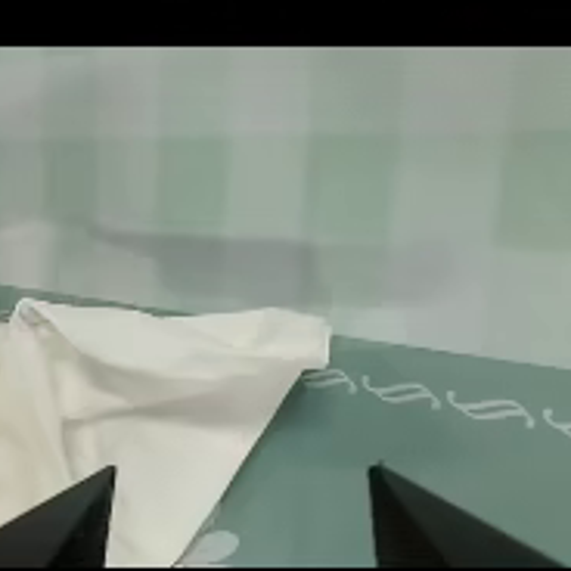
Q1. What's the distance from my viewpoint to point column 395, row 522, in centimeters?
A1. roughly 17.1 cm

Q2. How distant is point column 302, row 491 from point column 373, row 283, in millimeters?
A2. roughly 95 mm

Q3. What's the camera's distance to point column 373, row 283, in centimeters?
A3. roughly 28.0 cm

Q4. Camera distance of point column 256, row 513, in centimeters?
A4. roughly 31.3 cm

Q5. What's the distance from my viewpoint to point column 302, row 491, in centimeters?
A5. roughly 30.1 cm

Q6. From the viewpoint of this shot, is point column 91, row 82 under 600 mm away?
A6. yes

